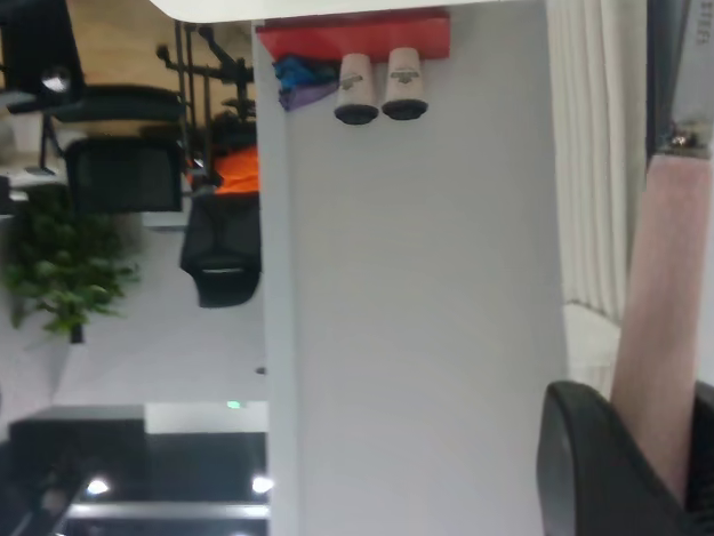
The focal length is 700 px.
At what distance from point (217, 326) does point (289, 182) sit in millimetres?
3444

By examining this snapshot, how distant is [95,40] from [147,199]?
2.599ft

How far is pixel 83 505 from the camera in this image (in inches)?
193.38

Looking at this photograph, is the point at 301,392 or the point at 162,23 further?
the point at 162,23

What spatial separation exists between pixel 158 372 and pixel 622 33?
432.2 centimetres

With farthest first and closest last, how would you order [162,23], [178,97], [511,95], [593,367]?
[162,23] → [178,97] → [511,95] → [593,367]

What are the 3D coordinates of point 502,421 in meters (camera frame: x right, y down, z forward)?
(0.314, 0.332, 1.515)

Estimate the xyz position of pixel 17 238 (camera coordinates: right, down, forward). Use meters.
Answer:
(-2.329, -0.204, 4.873)

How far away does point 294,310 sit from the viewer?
1.555 metres

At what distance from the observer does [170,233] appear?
15.970 ft

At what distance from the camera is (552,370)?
1.499 meters

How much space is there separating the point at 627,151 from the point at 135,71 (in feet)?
9.071

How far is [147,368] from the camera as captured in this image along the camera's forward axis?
492.5 cm

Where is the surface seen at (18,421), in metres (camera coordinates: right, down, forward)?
(-2.316, 1.052, 4.853)

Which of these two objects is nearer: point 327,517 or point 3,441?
point 327,517

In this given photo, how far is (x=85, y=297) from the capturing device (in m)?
4.926

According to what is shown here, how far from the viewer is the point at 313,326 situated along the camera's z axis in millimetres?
1552

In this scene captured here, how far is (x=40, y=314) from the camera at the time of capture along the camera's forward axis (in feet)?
16.430

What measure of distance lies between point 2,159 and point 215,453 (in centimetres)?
233.3

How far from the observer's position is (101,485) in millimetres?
4980

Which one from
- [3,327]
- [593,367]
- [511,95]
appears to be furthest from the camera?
[3,327]

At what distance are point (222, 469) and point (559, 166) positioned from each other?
13.150 feet
